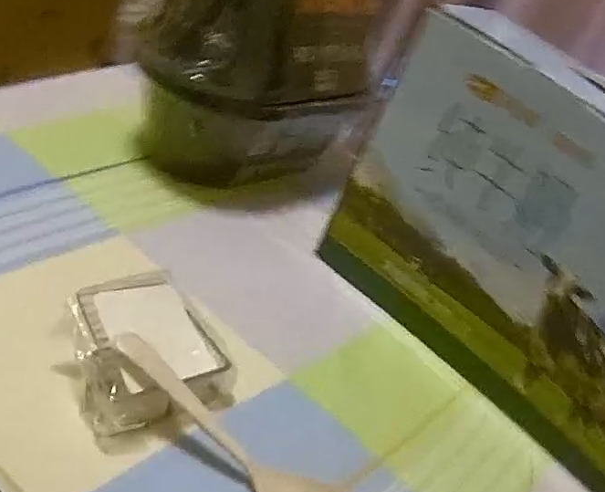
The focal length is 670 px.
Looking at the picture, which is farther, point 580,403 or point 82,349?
point 580,403

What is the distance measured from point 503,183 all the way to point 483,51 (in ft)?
0.259

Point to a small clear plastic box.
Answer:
(149, 348)

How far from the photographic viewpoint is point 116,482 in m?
0.288

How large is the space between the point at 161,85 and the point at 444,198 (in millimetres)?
201

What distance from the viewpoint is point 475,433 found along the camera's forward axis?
40.9 centimetres

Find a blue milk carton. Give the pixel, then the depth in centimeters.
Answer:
(555, 228), 38.4 centimeters

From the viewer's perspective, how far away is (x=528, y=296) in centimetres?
40.5

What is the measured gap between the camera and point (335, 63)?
49.9 cm

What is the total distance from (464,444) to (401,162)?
0.588 ft

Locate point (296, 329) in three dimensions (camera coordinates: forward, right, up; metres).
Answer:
(0.422, -0.004, -0.051)

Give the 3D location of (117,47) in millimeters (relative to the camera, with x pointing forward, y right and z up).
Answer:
(1455, -393, 461)

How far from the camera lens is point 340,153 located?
0.651 m

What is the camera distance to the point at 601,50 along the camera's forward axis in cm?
119.7

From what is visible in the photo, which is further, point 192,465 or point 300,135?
point 300,135

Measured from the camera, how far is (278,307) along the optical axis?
0.433 metres

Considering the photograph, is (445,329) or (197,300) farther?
(445,329)

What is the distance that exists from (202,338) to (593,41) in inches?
45.62

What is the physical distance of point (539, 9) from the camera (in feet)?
4.028

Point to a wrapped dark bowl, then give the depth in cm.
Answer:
(253, 81), 45.1 cm
